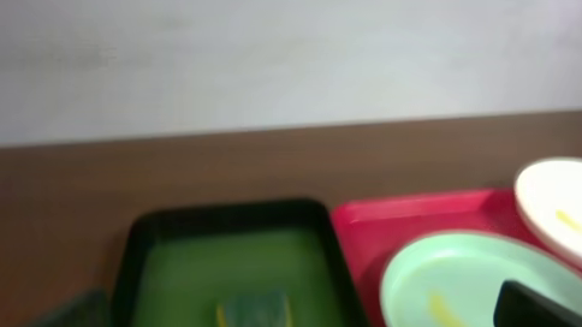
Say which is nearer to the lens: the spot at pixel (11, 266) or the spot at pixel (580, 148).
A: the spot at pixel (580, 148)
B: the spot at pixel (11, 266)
B
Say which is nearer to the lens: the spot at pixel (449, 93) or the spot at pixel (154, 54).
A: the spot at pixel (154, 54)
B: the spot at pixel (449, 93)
A
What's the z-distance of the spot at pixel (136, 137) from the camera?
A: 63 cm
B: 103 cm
A
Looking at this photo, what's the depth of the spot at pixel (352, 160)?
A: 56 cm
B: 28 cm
A
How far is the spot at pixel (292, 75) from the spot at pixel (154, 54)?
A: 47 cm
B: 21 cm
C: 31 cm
B
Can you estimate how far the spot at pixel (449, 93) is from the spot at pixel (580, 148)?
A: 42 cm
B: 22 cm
B
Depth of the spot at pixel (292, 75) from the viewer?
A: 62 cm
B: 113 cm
A
